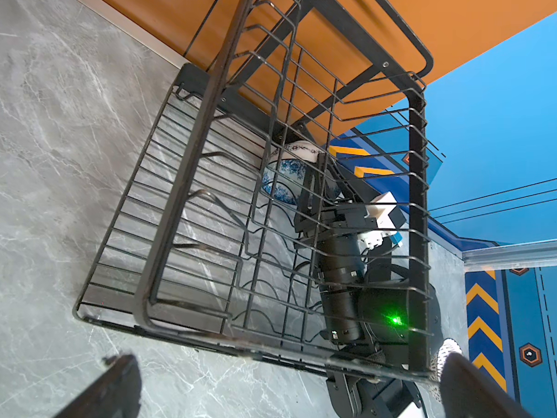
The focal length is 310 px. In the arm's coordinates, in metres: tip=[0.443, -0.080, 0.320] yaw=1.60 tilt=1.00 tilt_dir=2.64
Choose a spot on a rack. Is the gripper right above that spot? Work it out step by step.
Rack: at (207, 275)
Where the gripper would land: (103, 334)
Offset right in the picture ≈ 0.105 m
Offset up in the picture ≈ 0.061 m
Picture right, in the arm's axes = (cos(yaw), sin(yaw)) = (cos(1.60), sin(1.60)) = (-0.029, 1.000)
Picture up, in the arm's axes = (-sin(yaw), cos(yaw)) = (-1.000, -0.029)
Move = offset right × picture right + offset up × picture up = 0.105 × (-0.029, 1.000) + 0.061 × (-1.000, -0.029) = (-0.064, 0.103) m
Goal = tip + move = (0.443, -0.080) + (-0.064, 0.103) = (0.379, 0.023) m
Distance to move = √((-0.064)² + 0.103²) = 0.121 m
Lined up (within 0.02 m)? 0.121 ≥ 0.02, so no
